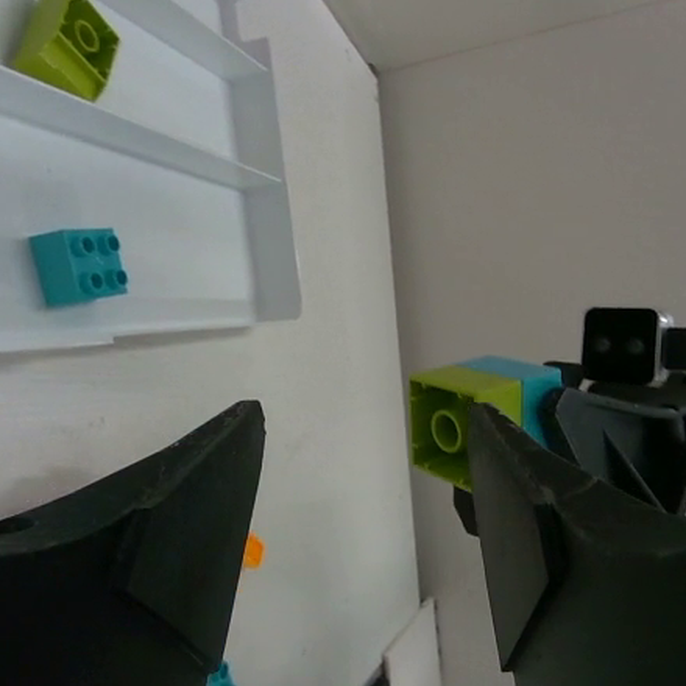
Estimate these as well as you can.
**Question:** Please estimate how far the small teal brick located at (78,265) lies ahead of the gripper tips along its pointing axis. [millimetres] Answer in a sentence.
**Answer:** Moving straight along its axis, the tool tip reaches the level of the small teal brick located at (78,265) after 113mm.

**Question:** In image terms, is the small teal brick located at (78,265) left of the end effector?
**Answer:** yes

